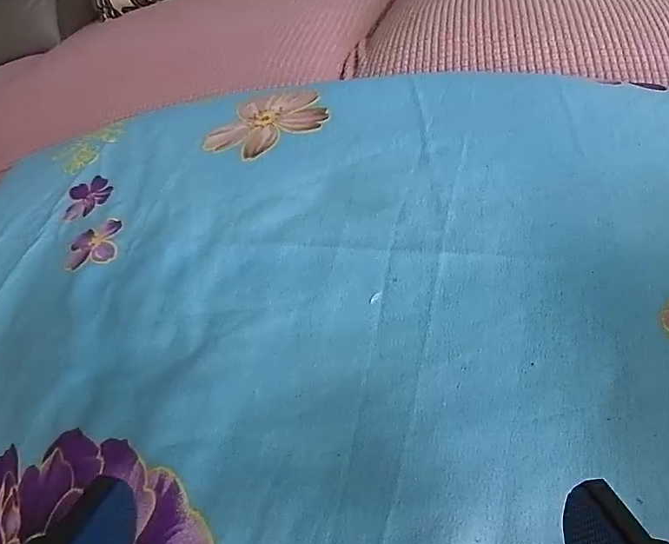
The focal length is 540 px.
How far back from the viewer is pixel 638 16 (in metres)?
0.378

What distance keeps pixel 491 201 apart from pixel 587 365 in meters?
0.102

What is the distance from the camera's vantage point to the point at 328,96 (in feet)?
1.190

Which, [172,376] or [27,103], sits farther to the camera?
[27,103]

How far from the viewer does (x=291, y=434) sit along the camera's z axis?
19.1 cm

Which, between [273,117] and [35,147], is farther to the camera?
[35,147]

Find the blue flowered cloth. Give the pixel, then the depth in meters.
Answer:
[380, 321], 0.219 meters

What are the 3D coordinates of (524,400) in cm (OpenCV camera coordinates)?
(6.8, 4.5, 17.8)

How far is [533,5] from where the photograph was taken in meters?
0.425

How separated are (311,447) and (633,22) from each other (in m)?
0.431

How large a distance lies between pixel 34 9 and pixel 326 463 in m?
1.287

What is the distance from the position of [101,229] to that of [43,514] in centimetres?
18.7

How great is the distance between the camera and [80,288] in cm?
28.4

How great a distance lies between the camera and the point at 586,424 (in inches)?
6.48

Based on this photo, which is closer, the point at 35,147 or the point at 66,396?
the point at 66,396

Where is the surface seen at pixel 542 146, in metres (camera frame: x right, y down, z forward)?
(0.114, -0.071, 0.274)

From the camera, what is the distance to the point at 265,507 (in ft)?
0.561

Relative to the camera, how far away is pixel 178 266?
27.7 centimetres
